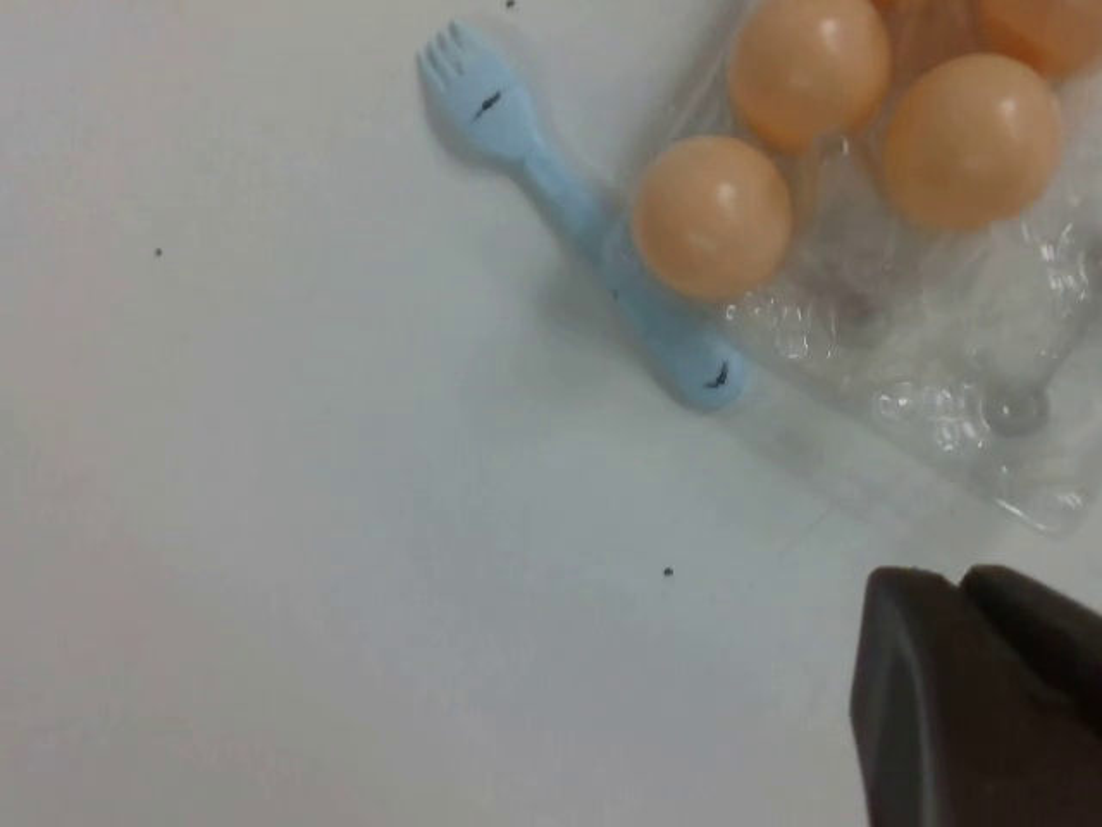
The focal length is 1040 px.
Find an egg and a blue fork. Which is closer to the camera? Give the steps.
Egg: pixel (713, 202), depth: about 27.5 cm
Blue fork: pixel (476, 90), depth: about 35.0 cm
Compare the depths: 27.5 < 35.0
Closer: egg
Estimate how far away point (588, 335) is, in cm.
34.1
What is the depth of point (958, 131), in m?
0.255
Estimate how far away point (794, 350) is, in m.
0.314
